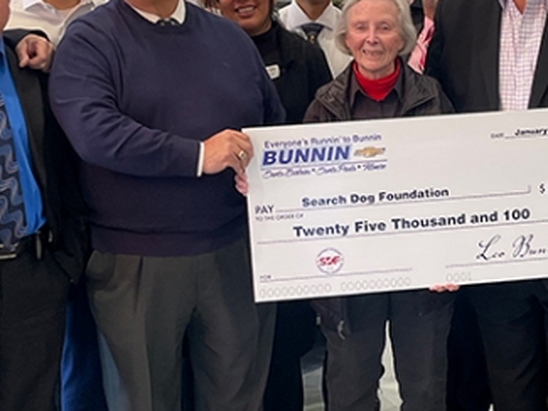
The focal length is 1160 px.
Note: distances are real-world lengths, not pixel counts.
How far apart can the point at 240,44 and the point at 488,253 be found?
2.88ft

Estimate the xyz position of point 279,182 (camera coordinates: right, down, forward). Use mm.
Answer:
(16, -59, 3105)

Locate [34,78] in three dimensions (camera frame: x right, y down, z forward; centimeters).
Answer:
(-60, -32, 305)

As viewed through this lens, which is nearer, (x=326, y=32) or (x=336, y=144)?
(x=336, y=144)

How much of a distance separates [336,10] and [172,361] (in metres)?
1.74

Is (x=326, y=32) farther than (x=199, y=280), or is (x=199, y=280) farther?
(x=326, y=32)

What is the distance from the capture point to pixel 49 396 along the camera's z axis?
3101 millimetres

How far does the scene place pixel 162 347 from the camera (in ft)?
10.3

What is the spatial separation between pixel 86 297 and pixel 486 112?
3.96 feet

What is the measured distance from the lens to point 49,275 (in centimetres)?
302

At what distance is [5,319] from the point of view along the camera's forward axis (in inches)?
116

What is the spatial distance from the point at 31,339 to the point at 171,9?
36.4 inches

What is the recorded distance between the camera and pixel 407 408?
3382 millimetres

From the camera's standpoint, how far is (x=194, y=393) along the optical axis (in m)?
3.46

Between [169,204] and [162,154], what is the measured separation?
193 millimetres

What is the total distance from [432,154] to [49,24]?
128 centimetres

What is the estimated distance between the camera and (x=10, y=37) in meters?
3.08

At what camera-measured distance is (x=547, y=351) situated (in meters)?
3.31

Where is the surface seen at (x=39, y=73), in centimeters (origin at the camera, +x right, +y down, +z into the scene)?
(-59, -33, 308)

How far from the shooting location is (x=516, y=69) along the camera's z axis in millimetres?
3169
